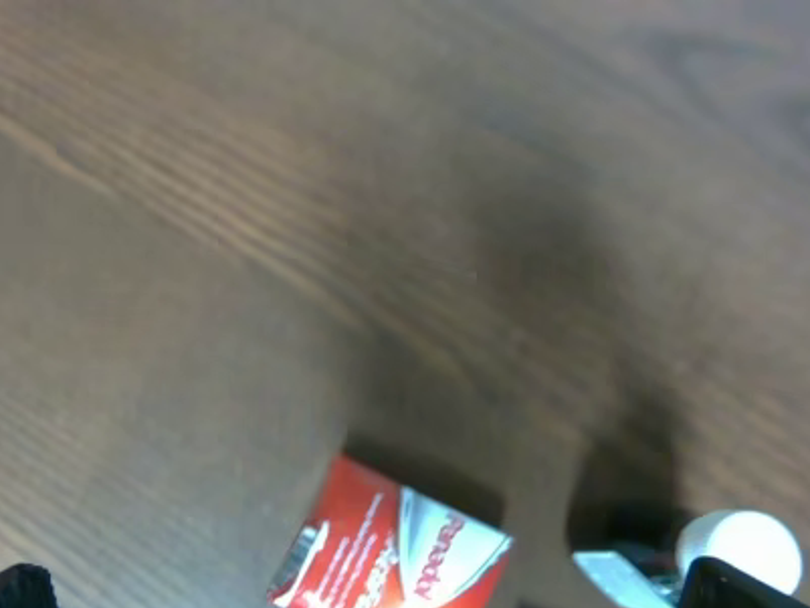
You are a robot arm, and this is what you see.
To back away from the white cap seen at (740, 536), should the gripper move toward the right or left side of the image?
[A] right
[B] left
B
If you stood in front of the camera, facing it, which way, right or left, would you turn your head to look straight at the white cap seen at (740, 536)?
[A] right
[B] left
B
